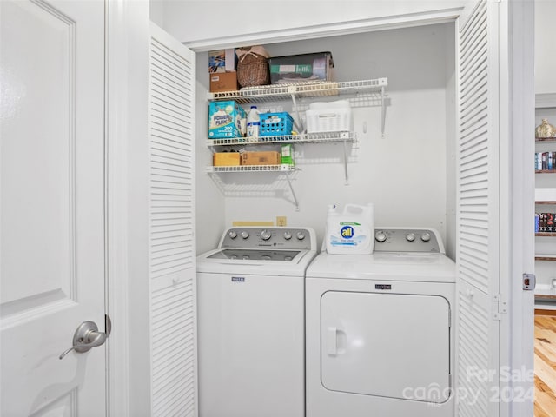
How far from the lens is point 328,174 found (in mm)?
2766

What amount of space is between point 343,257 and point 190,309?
3.27 ft

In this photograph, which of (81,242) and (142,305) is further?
(142,305)

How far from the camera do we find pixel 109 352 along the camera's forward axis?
3.83 feet

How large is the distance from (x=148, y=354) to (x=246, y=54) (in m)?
2.07

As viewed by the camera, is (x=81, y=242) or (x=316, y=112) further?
(x=316, y=112)

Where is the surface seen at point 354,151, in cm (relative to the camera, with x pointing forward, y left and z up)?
(272, -58, 44)

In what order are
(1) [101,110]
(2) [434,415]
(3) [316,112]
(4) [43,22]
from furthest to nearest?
(3) [316,112]
(2) [434,415]
(1) [101,110]
(4) [43,22]

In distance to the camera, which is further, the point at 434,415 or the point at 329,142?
the point at 329,142

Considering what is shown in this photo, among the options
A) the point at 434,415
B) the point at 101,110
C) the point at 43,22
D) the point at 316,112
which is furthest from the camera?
the point at 316,112

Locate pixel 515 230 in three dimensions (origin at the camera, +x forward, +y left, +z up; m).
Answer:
(1.29, -0.86, -0.08)

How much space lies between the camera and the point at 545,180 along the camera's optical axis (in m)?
3.79

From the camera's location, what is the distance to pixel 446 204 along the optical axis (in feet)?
8.39

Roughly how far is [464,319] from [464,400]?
38 cm

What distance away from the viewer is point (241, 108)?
2.74 meters

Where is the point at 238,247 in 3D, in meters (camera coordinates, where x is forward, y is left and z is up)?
(2.70, 0.30, -0.29)

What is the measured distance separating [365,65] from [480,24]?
129 centimetres

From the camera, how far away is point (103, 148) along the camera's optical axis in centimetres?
114

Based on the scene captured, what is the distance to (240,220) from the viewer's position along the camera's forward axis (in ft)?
9.62

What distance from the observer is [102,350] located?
1133mm

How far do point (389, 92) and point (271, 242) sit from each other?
4.67 feet

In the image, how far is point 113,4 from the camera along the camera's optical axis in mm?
1169

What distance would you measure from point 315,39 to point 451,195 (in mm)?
1565
